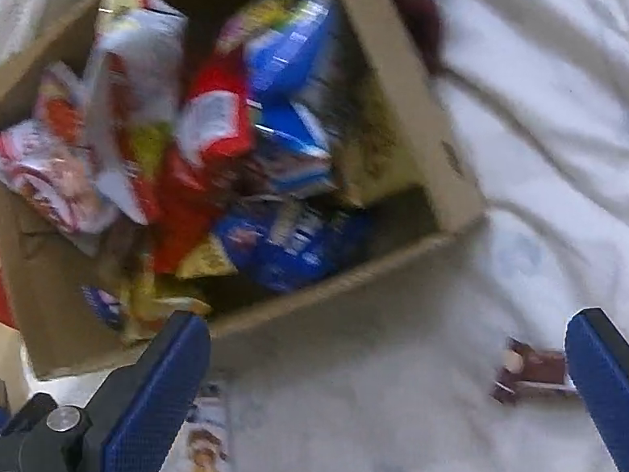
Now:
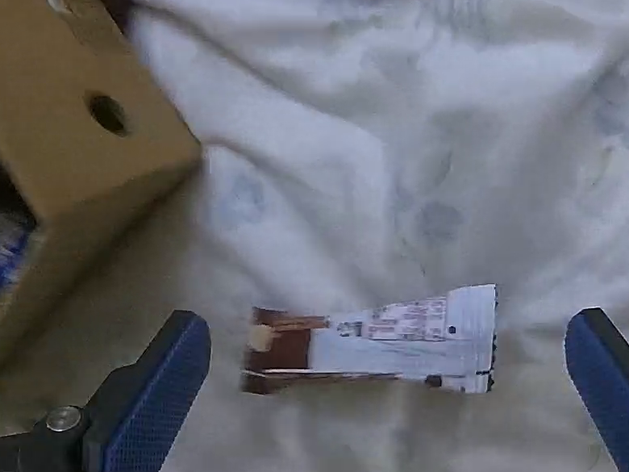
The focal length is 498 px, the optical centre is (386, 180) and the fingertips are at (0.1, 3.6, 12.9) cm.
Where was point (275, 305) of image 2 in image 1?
[526, 339]
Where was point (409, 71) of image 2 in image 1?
out of view
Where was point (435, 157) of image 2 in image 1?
out of view
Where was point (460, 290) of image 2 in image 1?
out of view
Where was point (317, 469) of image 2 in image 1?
out of view
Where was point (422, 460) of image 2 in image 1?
out of view
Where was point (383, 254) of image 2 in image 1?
out of view
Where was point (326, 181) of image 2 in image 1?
[599, 257]
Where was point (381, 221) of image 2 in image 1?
out of view
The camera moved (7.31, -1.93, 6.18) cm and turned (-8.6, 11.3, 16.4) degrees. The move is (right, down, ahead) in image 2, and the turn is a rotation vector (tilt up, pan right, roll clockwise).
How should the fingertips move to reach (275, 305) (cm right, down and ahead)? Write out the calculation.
In image 1: (526, 339)
Lens distortion: too large to triangulate
Depth by eye ≈ 16.7 cm
Right of the camera ≈ -3.9 cm
Down from the camera ≈ 4.4 cm
Offset = (right, down, depth) - fingertips = (-3.9, 4.4, 16.7) - (0.1, 3.6, 12.9) = (-4.0, 0.8, 3.8) cm
If I closed now, would that point be between the fingertips? no
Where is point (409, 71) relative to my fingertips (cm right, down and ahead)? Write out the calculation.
In image 1: out of view, so can't triangulate
Depth by eye ≈ 14.3 cm
Right of the camera = (x - centre x) × depth / focal length = (409 - 386) × 14.3 / 498 = 0.7 cm
Down from the camera = (y - centre y) × depth / focal length = (71 - 180) × 14.3 / 498 = -3.1 cm
Offset = (right, down, depth) - fingertips = (0.7, -3.1, 14.3) - (0.1, 3.6, 12.9) = (0.6, -6.7, 1.4) cm
If I closed now, would that point be between the fingertips? no
